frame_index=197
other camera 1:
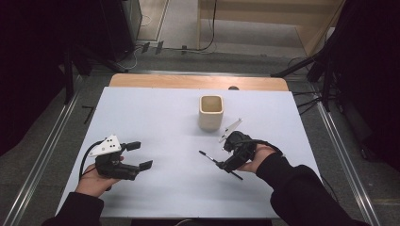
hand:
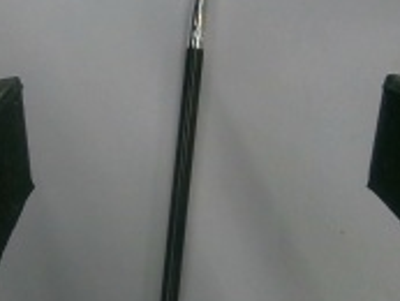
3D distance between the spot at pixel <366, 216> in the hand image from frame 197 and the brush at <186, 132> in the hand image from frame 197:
2.6 in
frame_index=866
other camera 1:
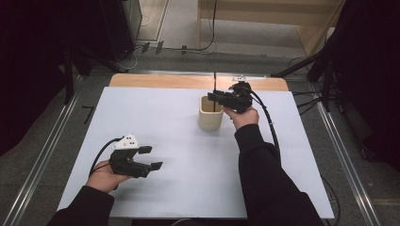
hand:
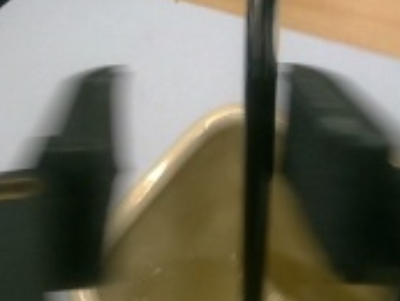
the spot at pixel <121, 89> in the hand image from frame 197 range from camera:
6.7 in
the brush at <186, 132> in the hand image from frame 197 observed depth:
6.6 in
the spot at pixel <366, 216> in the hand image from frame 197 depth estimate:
6.8 in
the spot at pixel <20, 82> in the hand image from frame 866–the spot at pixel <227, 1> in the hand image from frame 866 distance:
7.3 in
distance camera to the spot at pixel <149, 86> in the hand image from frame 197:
6.7 in
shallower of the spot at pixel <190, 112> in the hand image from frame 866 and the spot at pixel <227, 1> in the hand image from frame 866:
the spot at pixel <190, 112> in the hand image from frame 866
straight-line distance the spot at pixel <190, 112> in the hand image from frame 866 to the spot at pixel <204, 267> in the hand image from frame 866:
5.8 in
